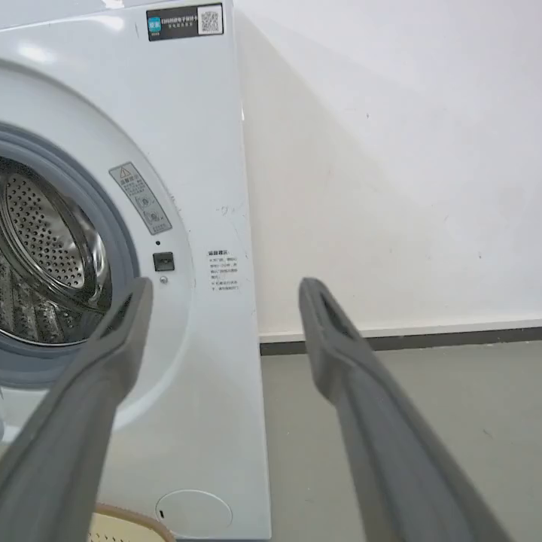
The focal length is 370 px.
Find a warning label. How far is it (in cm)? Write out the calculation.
Location: (141, 198)
Edges: (119, 165), (164, 231)
Apparent size = sqrt((164 - 119)^2 + (231 - 165)^2) = 80 px
Actual size ≈ 8.3 cm
Depth = focal length * actual size / apparent size = 370 * 8.3 / 80 = 38.4 cm
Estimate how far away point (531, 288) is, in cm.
91.0
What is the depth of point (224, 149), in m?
0.35
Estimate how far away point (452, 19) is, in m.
0.71
